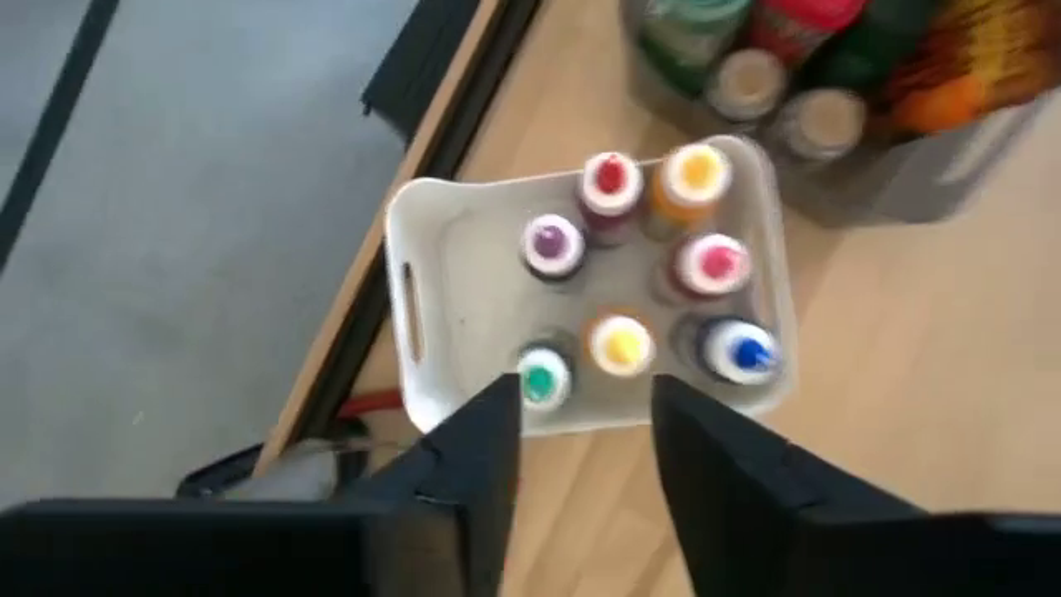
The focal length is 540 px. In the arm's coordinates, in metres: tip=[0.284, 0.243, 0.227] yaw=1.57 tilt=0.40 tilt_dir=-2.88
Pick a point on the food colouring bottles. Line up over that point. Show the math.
Food colouring bottles: pixel (622, 345)
Going straight down, the gripper lands at: (591, 356)
Gap right in the picture ≈ 0.014 m
Gap up in the picture ≈ 0.005 m
Picture right, in the arm's axes = (cos(yaw), sin(yaw)) = (cos(1.57), sin(1.57)) = (0.001, 1.000)
Picture up, in the arm's axes = (-sin(yaw), cos(yaw)) = (-1.000, 0.001)
Move = gap right · picture right + gap up · picture up = 0.014 · (0.001, 1.000) + 0.005 · (-1.000, 0.001) = (-0.005, 0.014) m
Target = tip + move = (0.284, 0.243) + (-0.005, 0.014) = (0.279, 0.257) m
Length of the move = √((-0.005)² + 0.014²) = 0.015 m
Lined up before moving (within 0.02 m)? 0.015 < 0.02, so yes
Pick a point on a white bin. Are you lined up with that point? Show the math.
White bin: pixel (465, 299)
Going straight down, the gripper lands at: (591, 356)
Gap right in the picture ≈ -0.082 m
Gap up in the picture ≈ 0.031 m
Picture right, in the arm's axes = (cos(yaw), sin(yaw)) = (cos(1.57), sin(1.57)) = (0.001, 1.000)
Picture up, in the arm's axes = (-sin(yaw), cos(yaw)) = (-1.000, 0.001)
Move = gap right · picture right + gap up · picture up = -0.082 · (0.001, 1.000) + 0.031 · (-1.000, 0.001) = (-0.031, -0.082) m
Target = tip + move = (0.284, 0.243) + (-0.031, -0.082) = (0.253, 0.161) m
Length of the move = √((-0.031)² + (-0.082)²) = 0.088 m
Lined up (within 0.02 m)? 0.088 ≥ 0.02, so no
